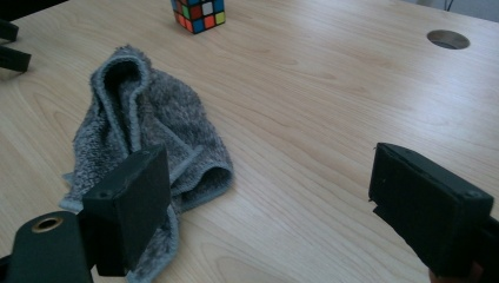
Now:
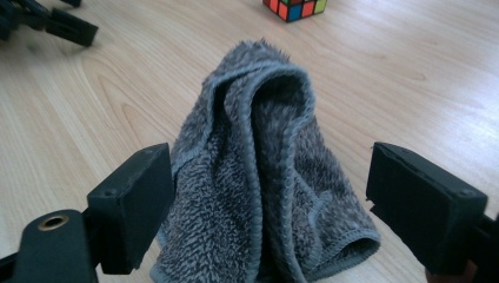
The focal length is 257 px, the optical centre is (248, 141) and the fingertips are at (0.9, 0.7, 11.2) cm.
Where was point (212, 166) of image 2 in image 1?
[100, 131]
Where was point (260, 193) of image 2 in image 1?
[123, 137]
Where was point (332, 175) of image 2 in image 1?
[205, 134]
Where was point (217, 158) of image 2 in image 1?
[104, 126]
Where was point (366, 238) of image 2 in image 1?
[218, 168]
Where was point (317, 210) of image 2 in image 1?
[191, 158]
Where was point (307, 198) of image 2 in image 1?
[184, 151]
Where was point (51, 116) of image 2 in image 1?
out of view
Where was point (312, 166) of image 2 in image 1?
[188, 130]
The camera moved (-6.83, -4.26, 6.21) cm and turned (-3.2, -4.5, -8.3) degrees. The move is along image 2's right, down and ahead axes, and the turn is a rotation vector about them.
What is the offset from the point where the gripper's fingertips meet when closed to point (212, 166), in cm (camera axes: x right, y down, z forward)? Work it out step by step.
In image 1: (100, 131)
Lens distortion: small
With the camera's turn undone = (100, 131) rotated by (3.2, 4.5, 8.3) degrees = (129, 98)
Parallax in x = 129 - 212 = -83 px
Pixels from centre = 129 - 248 = -119 px
Depth = (focal length * move right - pixels from centre * move ahead) / parallax = (257 * (-6.83) - (-119) * 6.21) / (-83) = (-1755.31 - (-738.99)) / (-83) = -1016.32 / (-83) = 12.2 cm
Right of the camera = (x - centre x) * depth / focal length = (212 - 248) * 12.2 / 257 = -1.7 cm
Down from the camera = (y - centre y) * depth / focal length = (166 - 141) * 12.2 / 257 = 1.2 cm
From the fingertips = (right, down, depth) - fingertips = (-1.7, 1.2, 12.2) - (0.9, 0.7, 11.2) = (-2.6, 0.5, 1.0) cm
Would closing now pinch that exact spot? maybe
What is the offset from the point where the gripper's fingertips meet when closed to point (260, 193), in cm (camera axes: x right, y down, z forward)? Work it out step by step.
In image 1: (123, 137)
Lens distortion: small
With the camera's turn undone = (123, 137) rotated by (3.2, 4.5, 8.3) degrees = (149, 107)
Parallax in x = 149 - 260 = -111 px
Pixels from centre = 149 - 248 = -99 px
Depth = (focal length * move right - pixels from centre * move ahead) / parallax = (257 * (-6.83) - (-99) * 6.21) / (-111) = (-1755.31 - (-614.79)) / (-111) = -1140.52 / (-111) = 10.3 cm
Right of the camera = (x - centre x) * depth / focal length = (260 - 248) * 10.3 / 257 = 0.5 cm
Down from the camera = (y - centre y) * depth / focal length = (193 - 141) * 10.3 / 257 = 2.1 cm
From the fingertips = (right, down, depth) - fingertips = (0.5, 2.1, 10.3) - (0.9, 0.7, 11.2) = (-0.4, 1.4, -0.9) cm
Would closing now pinch that exact spot? maybe
